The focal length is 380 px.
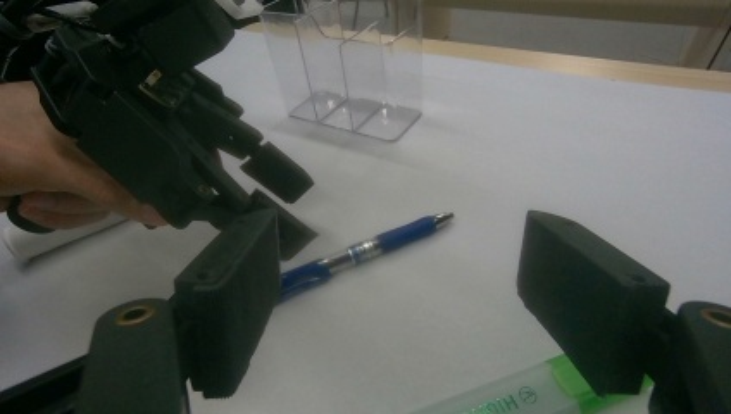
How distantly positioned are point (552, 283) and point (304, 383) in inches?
5.67

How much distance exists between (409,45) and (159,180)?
217 millimetres

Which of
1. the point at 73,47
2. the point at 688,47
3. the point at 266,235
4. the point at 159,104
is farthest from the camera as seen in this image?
the point at 688,47

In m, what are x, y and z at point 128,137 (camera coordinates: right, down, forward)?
(-0.093, -0.027, 0.146)

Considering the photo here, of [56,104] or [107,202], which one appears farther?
[107,202]

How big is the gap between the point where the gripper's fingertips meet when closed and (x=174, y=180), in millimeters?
97

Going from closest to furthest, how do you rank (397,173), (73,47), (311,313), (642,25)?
1. (73,47)
2. (311,313)
3. (397,173)
4. (642,25)

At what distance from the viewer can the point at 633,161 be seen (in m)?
0.280

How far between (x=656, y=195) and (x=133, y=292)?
0.352 meters

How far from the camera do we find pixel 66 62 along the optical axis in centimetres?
14.0

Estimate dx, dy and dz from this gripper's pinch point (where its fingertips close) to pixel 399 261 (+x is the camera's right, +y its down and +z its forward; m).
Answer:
(0.012, 0.027, 0.122)

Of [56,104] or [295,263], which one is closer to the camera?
[56,104]

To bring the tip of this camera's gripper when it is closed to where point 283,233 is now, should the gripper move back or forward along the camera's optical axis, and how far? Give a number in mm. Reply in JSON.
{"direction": "forward", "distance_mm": 81}

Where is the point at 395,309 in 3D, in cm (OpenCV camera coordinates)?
(1.7, 5.8, 21.0)

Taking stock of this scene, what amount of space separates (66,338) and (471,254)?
0.247 m

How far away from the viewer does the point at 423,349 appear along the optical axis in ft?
0.631

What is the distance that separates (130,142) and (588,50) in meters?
2.377

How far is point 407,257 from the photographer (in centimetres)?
23.6

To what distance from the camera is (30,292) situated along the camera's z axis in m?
0.248

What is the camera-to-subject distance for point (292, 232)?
19.5cm

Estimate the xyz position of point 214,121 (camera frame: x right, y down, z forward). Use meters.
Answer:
(-0.084, -0.048, 0.208)

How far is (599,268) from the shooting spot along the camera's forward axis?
0.230ft

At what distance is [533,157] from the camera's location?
0.294 metres

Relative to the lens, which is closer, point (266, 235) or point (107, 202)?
point (266, 235)

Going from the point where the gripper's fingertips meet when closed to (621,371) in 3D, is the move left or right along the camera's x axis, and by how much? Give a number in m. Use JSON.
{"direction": "right", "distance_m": 0.038}

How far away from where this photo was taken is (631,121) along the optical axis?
316mm

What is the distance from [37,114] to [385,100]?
0.708 feet
